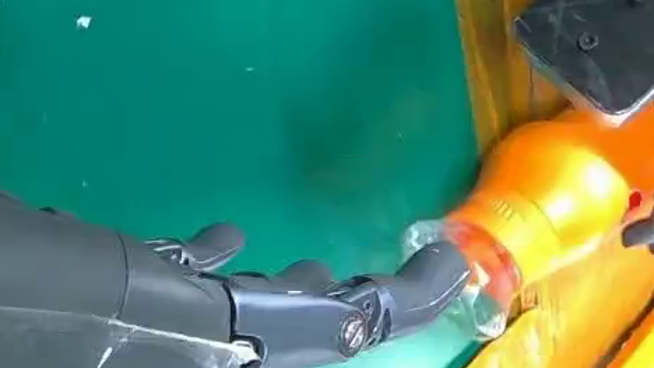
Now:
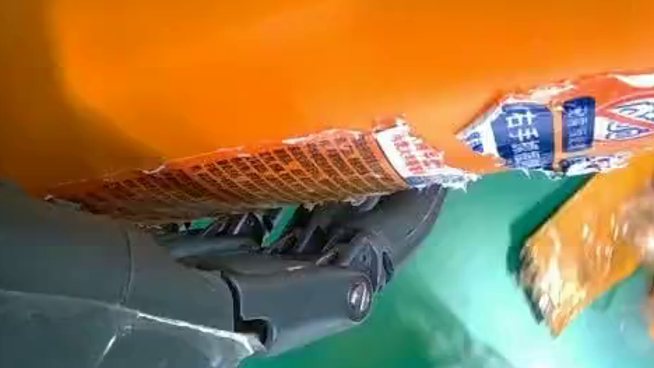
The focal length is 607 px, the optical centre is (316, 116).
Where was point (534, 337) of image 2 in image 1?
out of view
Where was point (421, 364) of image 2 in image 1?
out of view
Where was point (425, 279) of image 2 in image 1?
out of view
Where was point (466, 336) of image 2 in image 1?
out of view
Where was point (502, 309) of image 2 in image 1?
out of view
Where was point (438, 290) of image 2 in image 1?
out of view
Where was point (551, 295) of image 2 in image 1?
out of view
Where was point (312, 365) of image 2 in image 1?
out of view
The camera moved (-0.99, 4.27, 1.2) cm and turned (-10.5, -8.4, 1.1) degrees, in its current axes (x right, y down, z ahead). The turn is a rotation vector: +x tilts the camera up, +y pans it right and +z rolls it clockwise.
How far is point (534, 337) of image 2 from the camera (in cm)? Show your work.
Match in image 1: out of view, so can't triangulate
Estimated depth ≈ 46.6 cm
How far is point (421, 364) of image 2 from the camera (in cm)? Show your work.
Match in image 1: out of view, so can't triangulate
Estimated depth ≈ 39.7 cm
